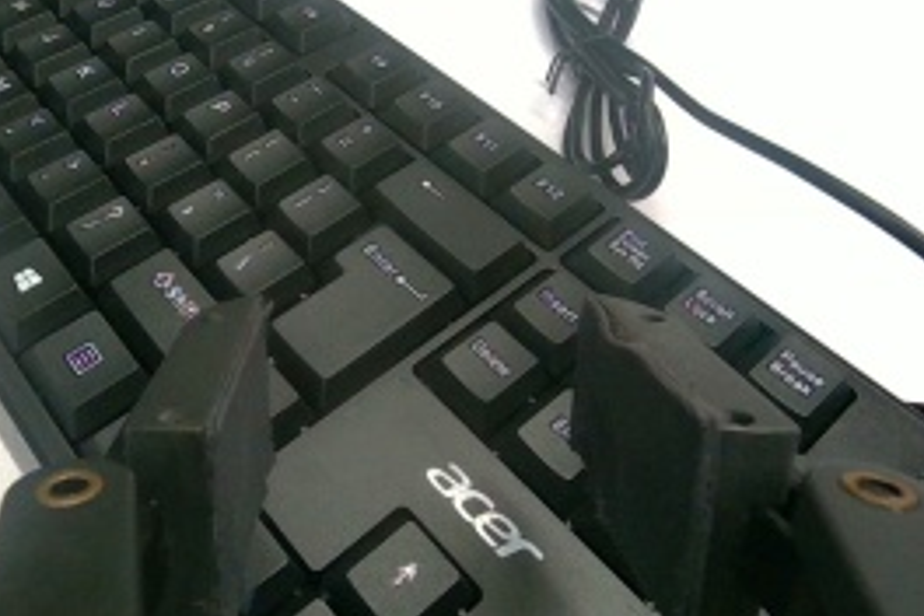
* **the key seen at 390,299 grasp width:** 2.0cm
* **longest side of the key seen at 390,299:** 3.6cm
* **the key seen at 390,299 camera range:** 14.8cm
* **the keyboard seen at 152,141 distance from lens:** 17.5cm
